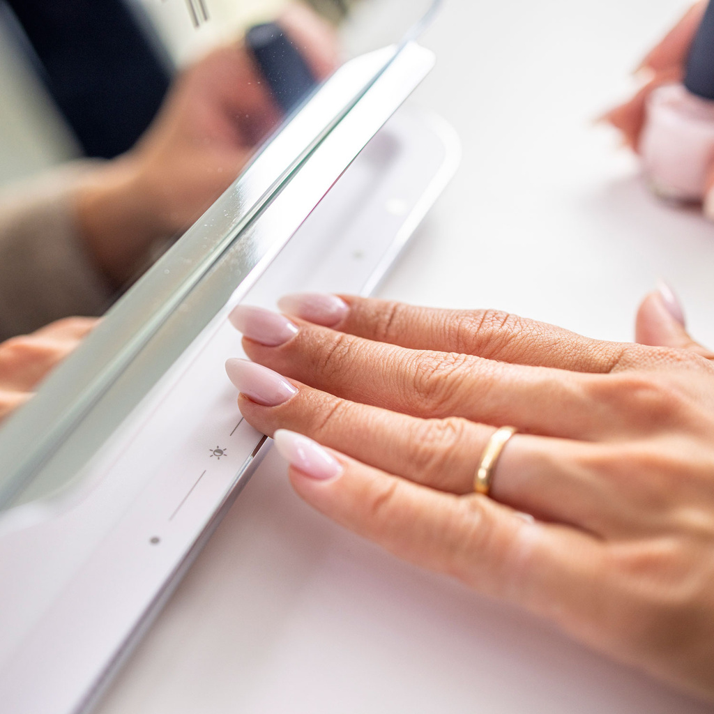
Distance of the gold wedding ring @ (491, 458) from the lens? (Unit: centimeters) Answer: Estimated at 25 centimeters.
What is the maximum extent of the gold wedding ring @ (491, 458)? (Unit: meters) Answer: About 0.02 meters.
